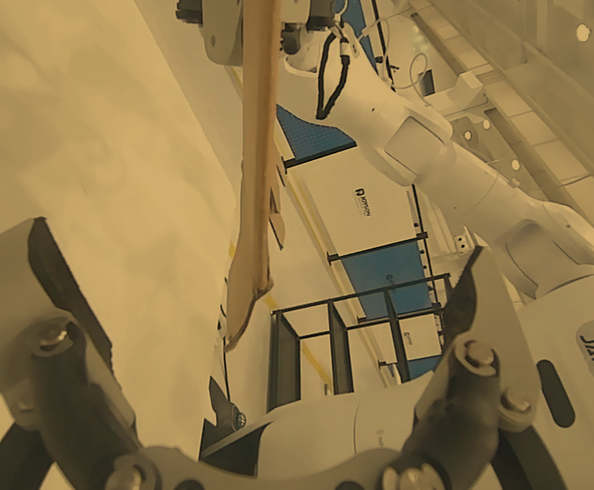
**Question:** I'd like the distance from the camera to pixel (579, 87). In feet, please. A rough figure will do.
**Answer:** 14 ft

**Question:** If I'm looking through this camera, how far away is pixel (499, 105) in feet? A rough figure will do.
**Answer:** 17 ft

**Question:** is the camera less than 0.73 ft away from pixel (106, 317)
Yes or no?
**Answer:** no

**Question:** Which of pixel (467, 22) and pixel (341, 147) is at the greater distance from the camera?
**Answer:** pixel (467, 22)

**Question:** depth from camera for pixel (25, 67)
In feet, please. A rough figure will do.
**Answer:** 1 ft

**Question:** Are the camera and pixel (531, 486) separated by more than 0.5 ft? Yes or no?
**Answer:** no

